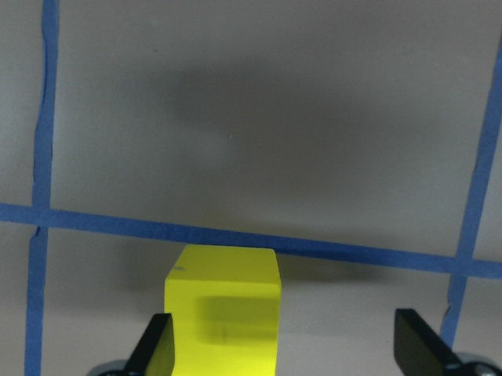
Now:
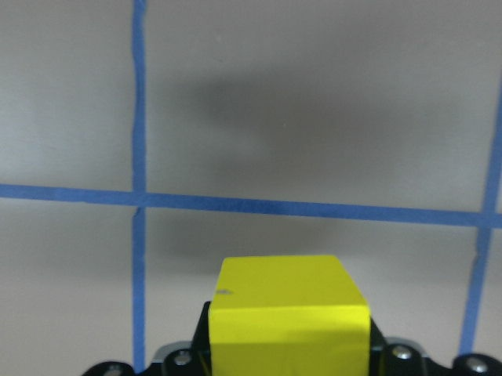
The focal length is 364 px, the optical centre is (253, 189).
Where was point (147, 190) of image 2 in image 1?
[52, 206]
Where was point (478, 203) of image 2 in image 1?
[452, 246]
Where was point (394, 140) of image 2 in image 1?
[360, 165]
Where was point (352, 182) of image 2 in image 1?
[309, 212]
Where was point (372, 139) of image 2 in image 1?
[336, 161]
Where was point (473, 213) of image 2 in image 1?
[446, 257]
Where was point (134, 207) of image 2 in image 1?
[33, 227]
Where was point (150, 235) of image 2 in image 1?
[52, 263]
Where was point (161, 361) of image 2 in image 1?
on the gripper
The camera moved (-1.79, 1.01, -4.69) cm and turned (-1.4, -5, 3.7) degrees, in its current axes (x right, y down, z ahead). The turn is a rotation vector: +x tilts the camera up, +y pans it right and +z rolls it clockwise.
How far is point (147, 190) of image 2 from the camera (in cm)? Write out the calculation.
In image 1: (52, 206)
Lens distortion: small
Corrected for the turn = (52, 206) rotated by (1.4, 5, -3.7) degrees = (93, 208)
Shift in x = 93 - 147 = -54 px
Pixels from centre = 93 - 253 = -160 px
Depth = (focal length * move right - pixels from centre * move ahead) / shift = (364 * (-1.79) - (-160) * (-4.69)) / (-54) = (-651.56 - 750.4) / (-54) = -1401.96 / (-54) = 26.0 cm
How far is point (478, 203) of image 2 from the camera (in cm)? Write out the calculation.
In image 1: (452, 246)
Lens distortion: small
Corrected for the turn = (452, 246) rotated by (1.4, 5, -3.7) degrees = (498, 225)
Shift in y = 225 - 203 = 22 px
Pixels from centre = 225 - 189 = 36 px
Depth = (focal length * move down - pixels from centre * move ahead) / shift = (364 * 1.01 - 36 * (-4.69)) / 22 = (367.64 - (-168.84)) / 22 = 536.48 / 22 = 24.4 cm
